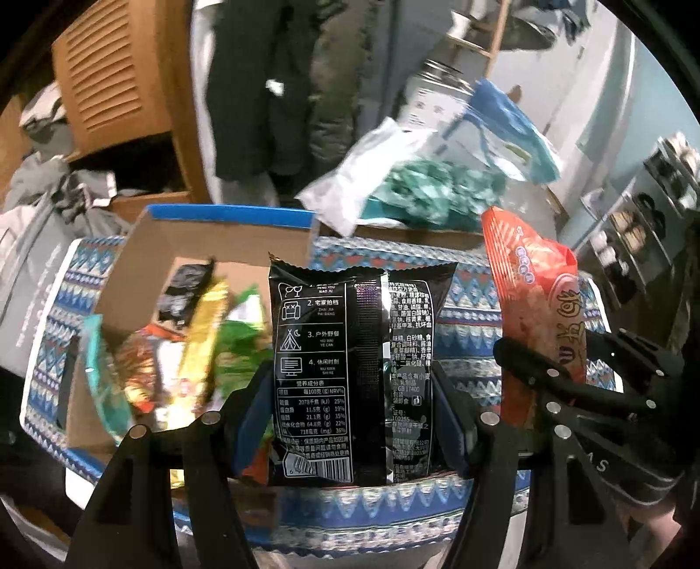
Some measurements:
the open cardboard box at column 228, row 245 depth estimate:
32.3cm
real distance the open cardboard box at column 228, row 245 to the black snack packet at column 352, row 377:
28.9cm
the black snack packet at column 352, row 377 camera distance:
10.2cm
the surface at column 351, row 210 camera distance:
48.1cm
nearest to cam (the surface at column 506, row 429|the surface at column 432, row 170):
The surface at column 506, row 429
